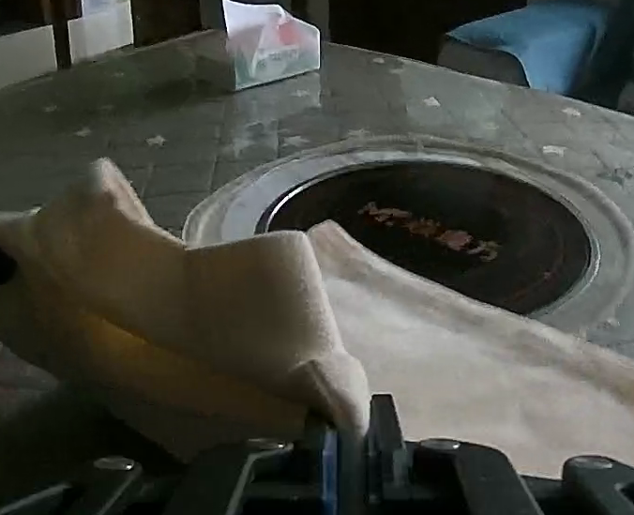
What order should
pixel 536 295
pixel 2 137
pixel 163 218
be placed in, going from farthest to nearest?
pixel 2 137, pixel 163 218, pixel 536 295

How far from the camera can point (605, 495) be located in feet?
0.258

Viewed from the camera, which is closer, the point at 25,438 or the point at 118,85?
the point at 25,438

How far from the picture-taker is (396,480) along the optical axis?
10.3 centimetres

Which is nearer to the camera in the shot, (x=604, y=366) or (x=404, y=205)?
(x=604, y=366)

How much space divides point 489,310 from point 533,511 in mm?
310

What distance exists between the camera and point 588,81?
171.8cm

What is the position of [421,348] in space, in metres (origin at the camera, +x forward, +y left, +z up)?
(0.363, -0.055, -0.048)

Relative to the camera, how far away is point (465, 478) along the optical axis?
3.51 inches

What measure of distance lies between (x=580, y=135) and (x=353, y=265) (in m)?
0.348

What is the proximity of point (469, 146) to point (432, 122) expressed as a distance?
69 millimetres

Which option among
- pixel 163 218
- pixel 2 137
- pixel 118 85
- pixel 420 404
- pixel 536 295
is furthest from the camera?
pixel 118 85

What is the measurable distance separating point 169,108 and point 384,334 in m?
0.444

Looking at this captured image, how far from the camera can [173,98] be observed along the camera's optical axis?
0.751m

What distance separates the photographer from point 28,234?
22.6 centimetres

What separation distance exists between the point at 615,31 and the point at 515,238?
1.576m

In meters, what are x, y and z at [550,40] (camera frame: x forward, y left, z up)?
(1.532, -0.548, 0.512)

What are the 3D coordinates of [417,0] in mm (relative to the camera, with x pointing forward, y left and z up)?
(2585, -389, 1004)

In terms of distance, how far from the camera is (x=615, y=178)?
22.12 inches

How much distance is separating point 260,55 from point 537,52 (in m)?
0.948

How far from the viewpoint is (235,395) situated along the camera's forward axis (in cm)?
17.3

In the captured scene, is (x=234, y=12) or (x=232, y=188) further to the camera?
(x=234, y=12)

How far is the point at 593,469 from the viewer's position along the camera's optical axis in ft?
0.290
